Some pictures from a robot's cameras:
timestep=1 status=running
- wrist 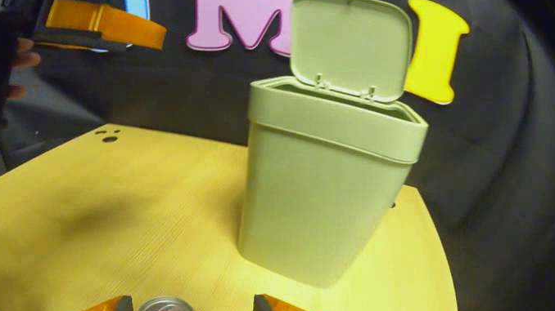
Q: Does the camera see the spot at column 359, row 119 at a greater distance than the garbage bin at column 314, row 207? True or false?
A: False
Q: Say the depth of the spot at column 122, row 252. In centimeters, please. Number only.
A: 32.0
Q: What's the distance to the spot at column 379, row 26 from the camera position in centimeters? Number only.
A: 35.0
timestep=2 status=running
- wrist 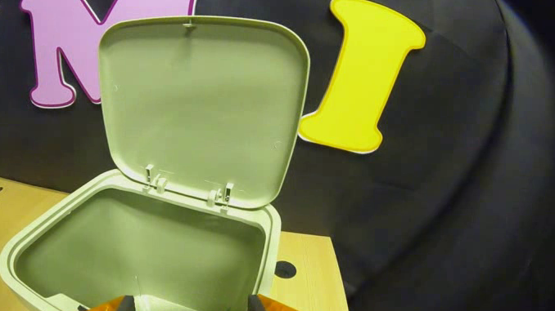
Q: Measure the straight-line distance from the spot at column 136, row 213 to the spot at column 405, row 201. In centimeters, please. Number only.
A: 53.1
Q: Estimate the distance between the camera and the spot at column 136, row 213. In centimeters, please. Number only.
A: 26.9
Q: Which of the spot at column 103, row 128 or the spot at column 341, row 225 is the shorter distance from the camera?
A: spot at column 103, row 128
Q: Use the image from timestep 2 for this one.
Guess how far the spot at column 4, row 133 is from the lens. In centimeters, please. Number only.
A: 36.3
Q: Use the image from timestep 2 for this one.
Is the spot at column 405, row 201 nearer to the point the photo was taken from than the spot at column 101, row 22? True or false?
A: False
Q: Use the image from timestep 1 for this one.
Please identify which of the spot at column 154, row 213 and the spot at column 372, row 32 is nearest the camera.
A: spot at column 372, row 32
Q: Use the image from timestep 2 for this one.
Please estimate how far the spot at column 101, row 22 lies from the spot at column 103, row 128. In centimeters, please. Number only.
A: 22.5
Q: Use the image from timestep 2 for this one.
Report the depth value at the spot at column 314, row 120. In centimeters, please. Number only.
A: 41.7
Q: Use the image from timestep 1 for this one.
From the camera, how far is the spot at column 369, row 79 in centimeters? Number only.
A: 40.4
